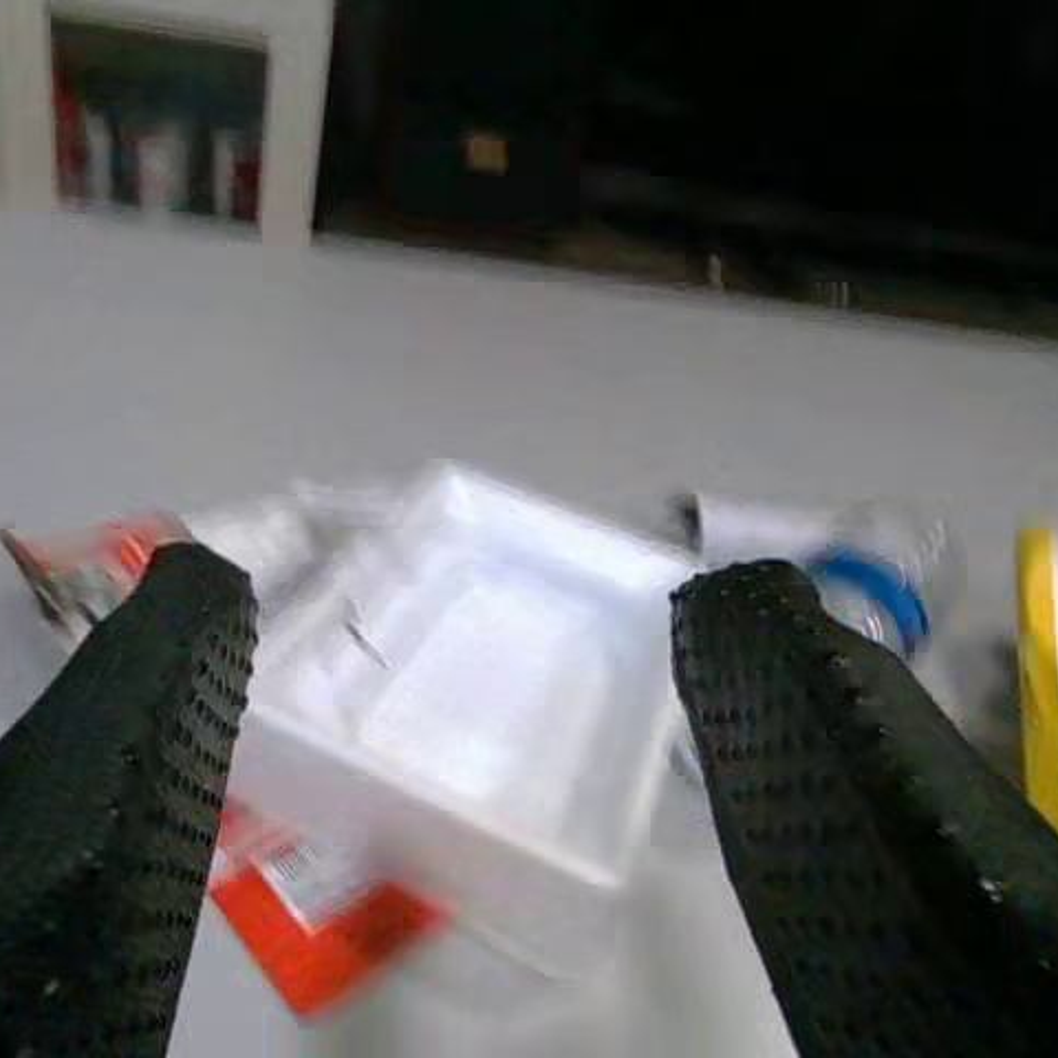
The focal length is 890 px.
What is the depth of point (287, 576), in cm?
29.6
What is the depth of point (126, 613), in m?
0.083
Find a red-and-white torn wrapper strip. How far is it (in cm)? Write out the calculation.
Location: (322, 924)
Endpoints: (256, 817), (377, 974)
Span in the image = √((377 − 256)² + (974 − 817)²) = 198 px
Actual span ≈ 4.7 cm
Depth = focal length × actual span ÷ span in the image = 890 × 4.7 ÷ 198 = 21.1 cm
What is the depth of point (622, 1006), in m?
0.190
